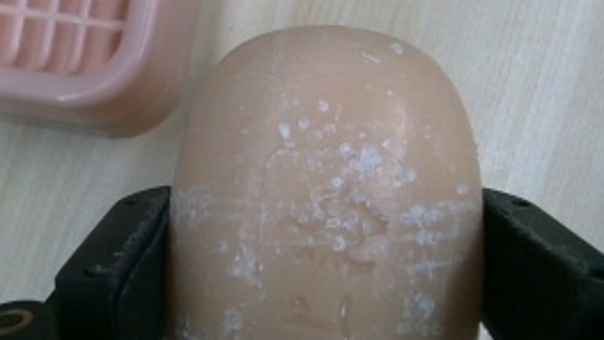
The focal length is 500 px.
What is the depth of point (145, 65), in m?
0.118
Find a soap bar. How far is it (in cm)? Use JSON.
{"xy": [324, 276], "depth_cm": 7.2}
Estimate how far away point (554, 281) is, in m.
0.070
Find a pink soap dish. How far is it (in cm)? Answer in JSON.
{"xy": [10, 12], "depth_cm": 13.1}
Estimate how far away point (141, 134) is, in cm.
14.8
